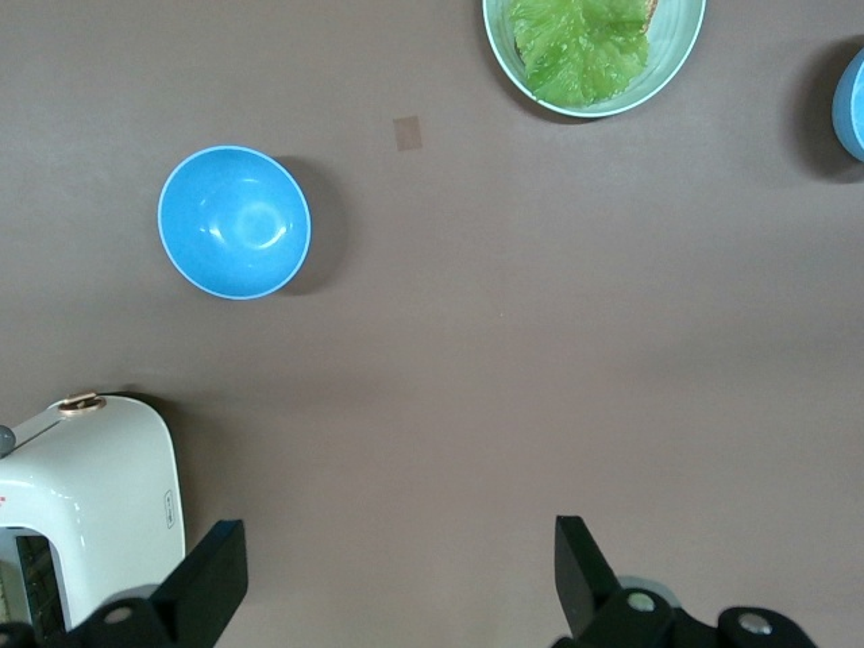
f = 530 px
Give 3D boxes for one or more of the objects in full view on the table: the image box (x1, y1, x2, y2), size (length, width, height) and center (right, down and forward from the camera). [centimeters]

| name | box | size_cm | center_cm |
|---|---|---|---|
| blue bowl | [158, 146, 310, 300] | [13.2, 12.8, 5.1] | [-17.8, -9.4, 49.2] |

